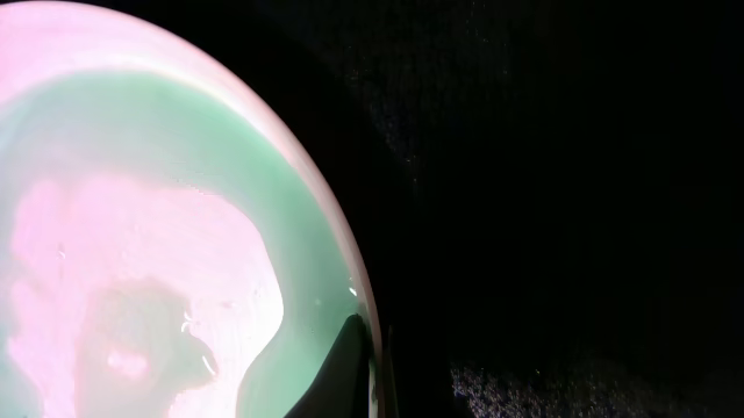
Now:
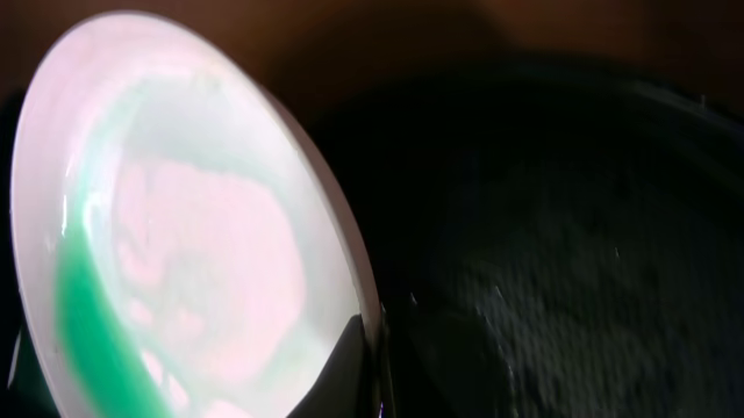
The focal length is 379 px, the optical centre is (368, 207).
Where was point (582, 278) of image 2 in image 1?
[476, 38]
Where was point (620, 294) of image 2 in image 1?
[550, 67]
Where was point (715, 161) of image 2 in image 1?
out of view
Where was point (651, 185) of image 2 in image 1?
out of view
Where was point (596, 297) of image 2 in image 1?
[502, 80]
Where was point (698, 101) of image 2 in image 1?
out of view
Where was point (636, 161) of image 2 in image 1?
out of view
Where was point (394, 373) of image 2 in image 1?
on the gripper
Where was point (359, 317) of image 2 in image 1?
on the gripper
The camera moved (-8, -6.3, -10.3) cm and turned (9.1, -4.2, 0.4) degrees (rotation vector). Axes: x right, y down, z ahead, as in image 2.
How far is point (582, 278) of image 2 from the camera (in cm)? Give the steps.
Same point in image 1: (476, 38)
Lens distortion: small
Without the rotation = (476, 38) rotated by (-9.1, 4.2, -0.4) degrees = (499, 102)
Disparity in y = 102 - 278 = -176 px
Pixels from centre = 102 - 207 = -105 px
Depth = (focal length · move down - pixels from centre · move ahead) / disparity = (379 · (-6.3) - (-105) · (-10.3)) / (-176) = (-2387.7 - 1081.5) / (-176) = -3469.2 / (-176) = 19.7 cm
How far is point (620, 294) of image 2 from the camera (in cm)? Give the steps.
Same point in image 1: (550, 67)
Lens distortion: small
Without the rotation = (550, 67) rotated by (-9.1, 4.2, -0.4) degrees = (575, 127)
Disparity in y = 127 - 294 = -167 px
Pixels from centre = 127 - 207 = -80 px
Depth = (focal length · move down - pixels from centre · move ahead) / disparity = (379 · (-6.3) - (-80) · (-10.3)) / (-167) = (-2387.7 - 824) / (-167) = -3211.7 / (-167) = 19.2 cm
